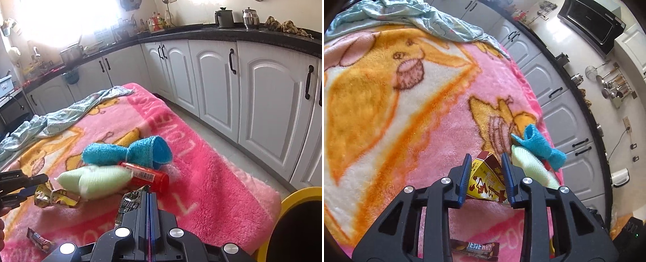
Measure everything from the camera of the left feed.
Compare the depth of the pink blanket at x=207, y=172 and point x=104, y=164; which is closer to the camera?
The pink blanket at x=207, y=172.
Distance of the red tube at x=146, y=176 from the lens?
25.6 centimeters.
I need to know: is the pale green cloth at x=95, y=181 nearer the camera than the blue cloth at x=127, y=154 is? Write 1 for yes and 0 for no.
1
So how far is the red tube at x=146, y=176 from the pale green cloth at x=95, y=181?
8.0 centimeters.
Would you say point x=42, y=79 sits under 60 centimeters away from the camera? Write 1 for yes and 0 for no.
0
